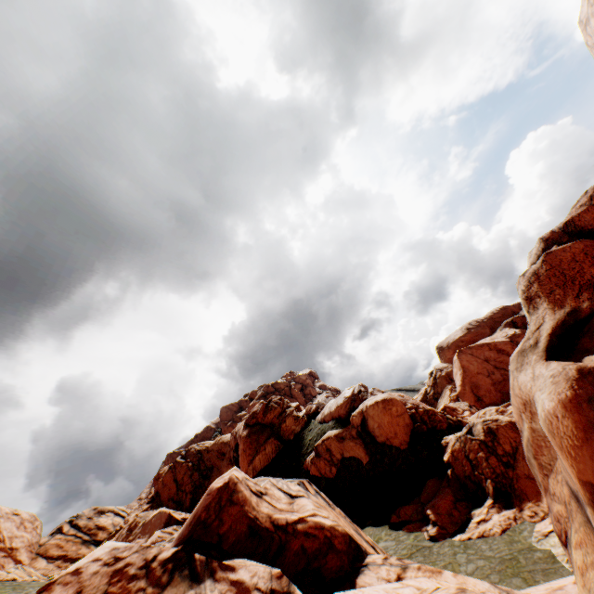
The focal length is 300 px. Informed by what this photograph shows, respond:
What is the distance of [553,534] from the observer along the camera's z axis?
15.6m

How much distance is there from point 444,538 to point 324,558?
1276 centimetres

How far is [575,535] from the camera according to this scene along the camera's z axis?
6984mm

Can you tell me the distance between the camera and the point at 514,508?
744 inches

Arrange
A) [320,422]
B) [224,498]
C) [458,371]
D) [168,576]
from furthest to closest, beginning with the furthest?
[458,371]
[320,422]
[224,498]
[168,576]

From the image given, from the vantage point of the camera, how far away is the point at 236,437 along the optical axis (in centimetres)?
5294

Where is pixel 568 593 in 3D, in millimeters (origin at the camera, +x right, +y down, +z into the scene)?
(8776, 9587, 9602)

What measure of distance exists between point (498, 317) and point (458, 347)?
37.7ft

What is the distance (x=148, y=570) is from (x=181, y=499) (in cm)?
5675

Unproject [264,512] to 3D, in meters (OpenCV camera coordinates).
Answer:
(-1.33, 8.95, 12.31)

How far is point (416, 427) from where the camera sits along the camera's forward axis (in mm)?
29688

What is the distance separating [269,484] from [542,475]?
38.3 feet

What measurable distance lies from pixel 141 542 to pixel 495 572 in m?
35.8

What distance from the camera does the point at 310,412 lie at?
154 feet

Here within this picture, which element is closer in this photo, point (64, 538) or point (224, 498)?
point (224, 498)

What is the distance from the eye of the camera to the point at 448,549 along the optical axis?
17.8 m

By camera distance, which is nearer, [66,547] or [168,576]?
[168,576]

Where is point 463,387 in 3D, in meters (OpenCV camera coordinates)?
(29.80, 16.19, 53.12)

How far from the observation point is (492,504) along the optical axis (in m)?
19.9

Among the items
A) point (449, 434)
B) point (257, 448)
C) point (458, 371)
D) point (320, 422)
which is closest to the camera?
point (449, 434)

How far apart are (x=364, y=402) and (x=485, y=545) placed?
17747 mm

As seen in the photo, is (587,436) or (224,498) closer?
(587,436)

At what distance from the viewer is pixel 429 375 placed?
72562 mm
